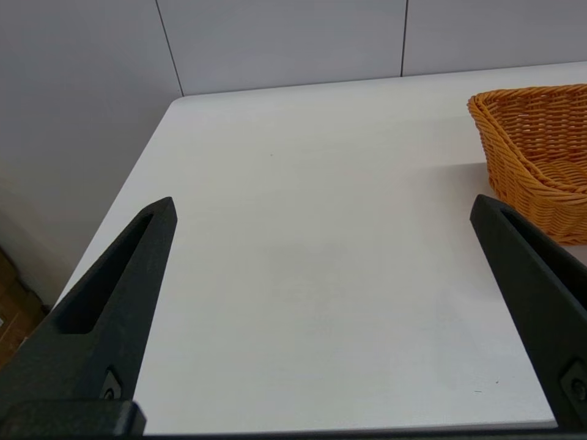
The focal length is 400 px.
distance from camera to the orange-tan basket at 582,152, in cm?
Depth: 45.1 cm.
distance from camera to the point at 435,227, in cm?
Depth: 40.2 cm.
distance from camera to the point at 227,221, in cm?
Depth: 43.9 cm.
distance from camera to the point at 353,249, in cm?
Depth: 38.9 cm.
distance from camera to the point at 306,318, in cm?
Depth: 33.2 cm.
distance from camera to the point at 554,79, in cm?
Depth: 63.1 cm.
